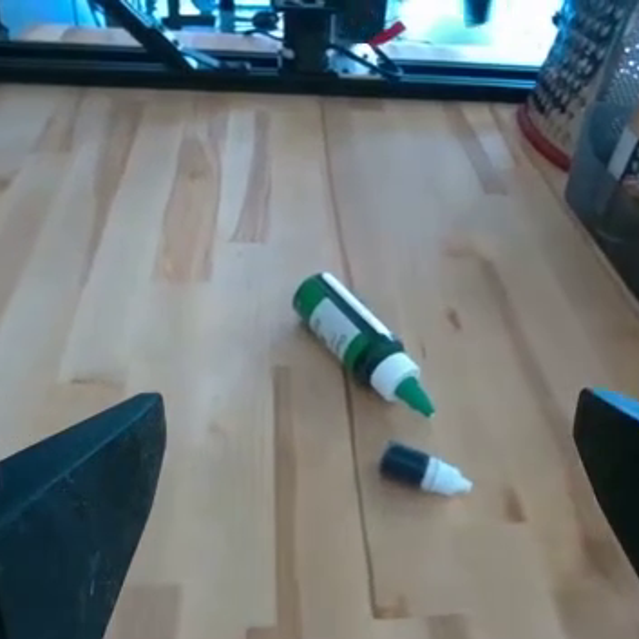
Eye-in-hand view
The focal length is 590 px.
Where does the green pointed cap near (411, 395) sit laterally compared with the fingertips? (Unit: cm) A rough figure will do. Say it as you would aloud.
Right by four centimetres.
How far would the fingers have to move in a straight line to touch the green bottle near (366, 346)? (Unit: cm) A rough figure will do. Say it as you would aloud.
Twenty-four centimetres.
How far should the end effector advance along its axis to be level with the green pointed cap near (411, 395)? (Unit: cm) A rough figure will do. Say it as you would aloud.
Twenty centimetres.
